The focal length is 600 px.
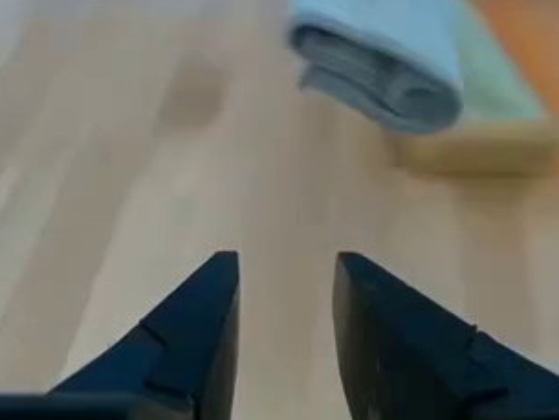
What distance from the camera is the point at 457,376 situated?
0.07 meters

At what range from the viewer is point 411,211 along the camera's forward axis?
17.06 inches

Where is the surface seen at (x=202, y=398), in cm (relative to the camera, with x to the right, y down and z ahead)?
(-0.8, 2.0, 6.3)

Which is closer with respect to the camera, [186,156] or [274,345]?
[274,345]

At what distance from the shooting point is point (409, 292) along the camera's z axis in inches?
3.47

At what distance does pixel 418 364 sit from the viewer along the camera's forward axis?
0.07m

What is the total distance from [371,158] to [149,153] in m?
0.17

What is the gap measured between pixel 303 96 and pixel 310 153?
0.206 ft

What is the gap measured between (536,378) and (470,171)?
0.41 metres

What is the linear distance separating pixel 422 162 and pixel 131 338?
40.0cm

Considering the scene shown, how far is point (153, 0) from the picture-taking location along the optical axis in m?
0.55

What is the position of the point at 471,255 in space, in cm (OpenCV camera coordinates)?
(13.0, 3.1, 41.7)

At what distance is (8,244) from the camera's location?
1.229 ft

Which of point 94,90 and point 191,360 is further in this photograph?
point 94,90

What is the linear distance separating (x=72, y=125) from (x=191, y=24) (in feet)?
0.52

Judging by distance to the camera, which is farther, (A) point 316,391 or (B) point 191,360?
(A) point 316,391

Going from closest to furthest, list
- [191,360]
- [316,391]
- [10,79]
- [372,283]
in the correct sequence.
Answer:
[191,360]
[372,283]
[316,391]
[10,79]

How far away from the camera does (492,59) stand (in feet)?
1.51

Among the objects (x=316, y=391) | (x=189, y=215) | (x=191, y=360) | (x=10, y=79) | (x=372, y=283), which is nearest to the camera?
(x=191, y=360)

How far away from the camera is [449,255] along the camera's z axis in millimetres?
415

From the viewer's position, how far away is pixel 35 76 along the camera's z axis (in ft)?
1.53

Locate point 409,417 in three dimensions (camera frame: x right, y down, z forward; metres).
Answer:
(0.015, 0.024, 0.072)

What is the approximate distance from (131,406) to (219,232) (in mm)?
368
